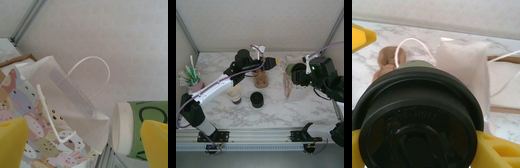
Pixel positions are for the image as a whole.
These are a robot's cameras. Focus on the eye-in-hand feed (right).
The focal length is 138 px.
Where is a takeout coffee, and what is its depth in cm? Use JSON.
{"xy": [416, 115], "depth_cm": 7.2}
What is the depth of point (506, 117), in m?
0.489
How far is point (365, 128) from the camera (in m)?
0.073
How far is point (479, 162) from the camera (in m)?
0.075
